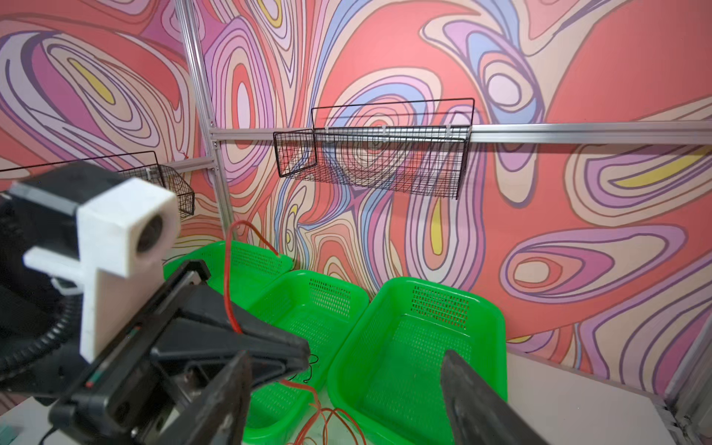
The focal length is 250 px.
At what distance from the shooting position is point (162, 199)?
11.3cm

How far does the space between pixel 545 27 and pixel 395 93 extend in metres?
0.27

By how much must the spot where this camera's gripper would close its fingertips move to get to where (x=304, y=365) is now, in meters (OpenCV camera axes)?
(-0.021, 0.029, 0.053)

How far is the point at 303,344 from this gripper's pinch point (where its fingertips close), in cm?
6.2

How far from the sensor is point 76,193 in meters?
0.10

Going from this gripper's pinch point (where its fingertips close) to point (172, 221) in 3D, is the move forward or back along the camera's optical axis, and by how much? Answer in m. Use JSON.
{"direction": "forward", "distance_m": 0.027}

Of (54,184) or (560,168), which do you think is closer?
(54,184)

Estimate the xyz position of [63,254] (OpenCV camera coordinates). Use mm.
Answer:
(-114, 13, 102)

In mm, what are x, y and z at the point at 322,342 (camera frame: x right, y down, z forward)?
(-47, 275, 603)

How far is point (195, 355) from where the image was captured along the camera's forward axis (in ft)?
0.43

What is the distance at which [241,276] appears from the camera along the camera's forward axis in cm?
88.3

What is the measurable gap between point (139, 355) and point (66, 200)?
79 mm

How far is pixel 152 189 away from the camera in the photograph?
11.5 cm

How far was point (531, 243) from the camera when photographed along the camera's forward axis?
0.52 m

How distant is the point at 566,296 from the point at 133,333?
697 millimetres

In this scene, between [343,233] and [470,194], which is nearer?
[470,194]

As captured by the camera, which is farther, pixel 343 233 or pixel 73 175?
pixel 343 233

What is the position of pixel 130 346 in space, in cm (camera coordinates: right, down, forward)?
(-11.2, 6.2, 13.2)

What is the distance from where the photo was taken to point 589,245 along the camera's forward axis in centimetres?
47.2

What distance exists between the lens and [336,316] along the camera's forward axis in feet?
2.21

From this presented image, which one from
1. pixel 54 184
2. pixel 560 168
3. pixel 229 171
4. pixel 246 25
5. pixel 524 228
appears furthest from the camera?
pixel 229 171

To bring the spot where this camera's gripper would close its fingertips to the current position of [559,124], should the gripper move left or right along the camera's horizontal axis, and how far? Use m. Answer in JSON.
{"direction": "right", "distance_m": 0.364}

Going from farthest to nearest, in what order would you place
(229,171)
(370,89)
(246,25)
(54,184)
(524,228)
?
(229,171), (246,25), (370,89), (524,228), (54,184)

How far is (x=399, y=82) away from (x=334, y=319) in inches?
22.29

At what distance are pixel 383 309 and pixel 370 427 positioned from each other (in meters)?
0.27

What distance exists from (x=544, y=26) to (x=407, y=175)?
33.0cm

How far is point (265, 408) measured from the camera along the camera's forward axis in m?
0.47
